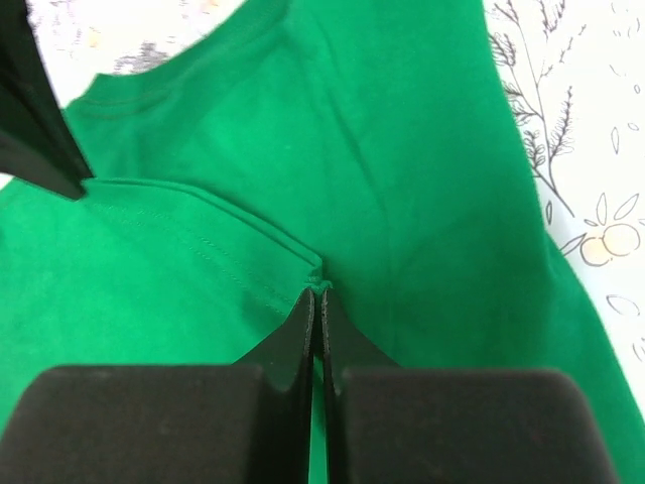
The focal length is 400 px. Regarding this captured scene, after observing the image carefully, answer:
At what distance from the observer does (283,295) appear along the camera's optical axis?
17.5 cm

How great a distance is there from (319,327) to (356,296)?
50mm

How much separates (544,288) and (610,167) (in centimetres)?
4.6

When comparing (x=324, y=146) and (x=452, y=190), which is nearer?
(x=452, y=190)

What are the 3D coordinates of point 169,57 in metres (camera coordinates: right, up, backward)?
(-0.088, 0.108, -0.226)

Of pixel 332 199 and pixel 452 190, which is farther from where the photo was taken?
pixel 332 199

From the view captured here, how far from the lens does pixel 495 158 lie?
141 mm

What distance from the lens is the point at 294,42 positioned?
0.590 feet

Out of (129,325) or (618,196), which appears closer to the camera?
(618,196)

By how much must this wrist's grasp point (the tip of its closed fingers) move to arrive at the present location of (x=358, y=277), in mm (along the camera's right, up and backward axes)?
(16, 6, -12)

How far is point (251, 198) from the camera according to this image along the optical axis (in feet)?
0.617

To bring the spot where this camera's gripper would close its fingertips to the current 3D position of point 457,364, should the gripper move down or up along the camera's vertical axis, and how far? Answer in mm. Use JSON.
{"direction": "down", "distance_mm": 24}

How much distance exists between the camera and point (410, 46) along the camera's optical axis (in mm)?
155

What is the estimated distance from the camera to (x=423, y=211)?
0.151 metres

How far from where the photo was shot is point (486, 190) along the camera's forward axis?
142 millimetres

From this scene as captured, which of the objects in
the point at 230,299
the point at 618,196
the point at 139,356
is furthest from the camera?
the point at 139,356

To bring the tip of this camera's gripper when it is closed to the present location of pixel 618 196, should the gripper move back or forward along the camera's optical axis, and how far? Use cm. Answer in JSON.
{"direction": "back", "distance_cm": 2.0}

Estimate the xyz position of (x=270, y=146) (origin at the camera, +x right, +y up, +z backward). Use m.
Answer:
(-0.024, 0.046, -0.184)

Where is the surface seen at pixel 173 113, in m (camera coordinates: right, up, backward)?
(-0.081, 0.072, -0.214)

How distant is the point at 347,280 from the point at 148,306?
0.391 feet

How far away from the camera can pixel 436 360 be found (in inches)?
5.78

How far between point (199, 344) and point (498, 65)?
0.596 feet

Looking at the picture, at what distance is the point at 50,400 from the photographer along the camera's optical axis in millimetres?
33

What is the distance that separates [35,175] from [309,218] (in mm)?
122

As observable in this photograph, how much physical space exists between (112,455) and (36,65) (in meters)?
0.170

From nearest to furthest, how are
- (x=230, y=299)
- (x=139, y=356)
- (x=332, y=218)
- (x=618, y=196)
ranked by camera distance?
1. (x=618, y=196)
2. (x=332, y=218)
3. (x=230, y=299)
4. (x=139, y=356)

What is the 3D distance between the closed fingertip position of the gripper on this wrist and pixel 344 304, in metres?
0.018
